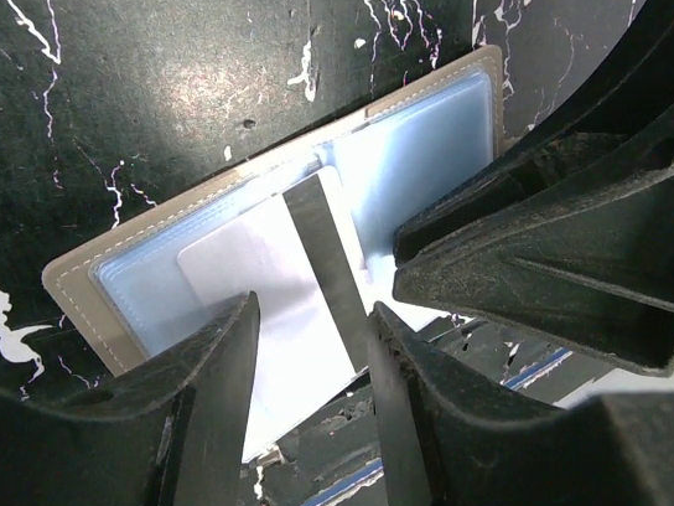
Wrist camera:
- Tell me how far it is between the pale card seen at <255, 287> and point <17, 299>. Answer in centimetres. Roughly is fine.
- Approximately 6 cm.
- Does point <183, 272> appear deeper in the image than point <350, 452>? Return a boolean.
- False
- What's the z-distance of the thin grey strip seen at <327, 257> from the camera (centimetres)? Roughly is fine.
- It's about 16 cm away.
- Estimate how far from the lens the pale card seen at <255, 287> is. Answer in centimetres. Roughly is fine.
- Somewhere near 15 cm.
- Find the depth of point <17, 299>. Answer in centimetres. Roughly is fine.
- I'd say 12 cm.
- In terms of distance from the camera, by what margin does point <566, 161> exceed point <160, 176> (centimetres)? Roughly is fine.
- Looks like 2 cm.
